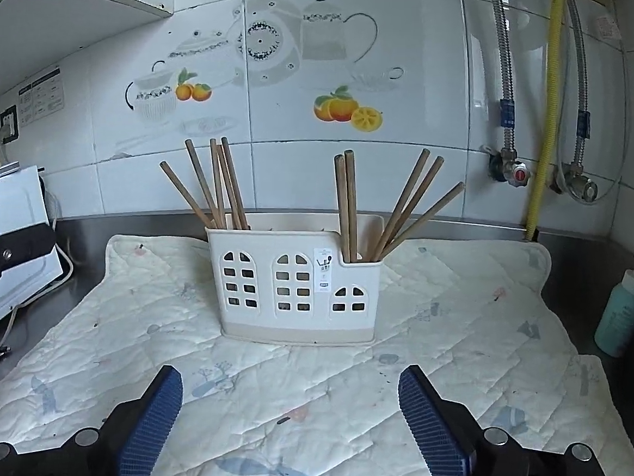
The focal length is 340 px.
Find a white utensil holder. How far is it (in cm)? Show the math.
Position in the image: (287, 286)
Endpoints: (214, 278), (379, 278)
Size in pixels = 379 − 214 = 165 px
Real size ≈ 18.8 cm
Distance = focal length × real size ÷ size in pixels = 340 × 18.8 ÷ 165 = 38.7 cm
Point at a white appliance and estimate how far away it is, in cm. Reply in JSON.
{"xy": [9, 202], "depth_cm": 44.6}
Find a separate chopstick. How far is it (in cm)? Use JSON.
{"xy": [199, 212], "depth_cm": 35.0}
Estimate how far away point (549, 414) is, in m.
0.249
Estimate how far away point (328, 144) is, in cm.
46.7
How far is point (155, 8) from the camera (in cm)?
35.6
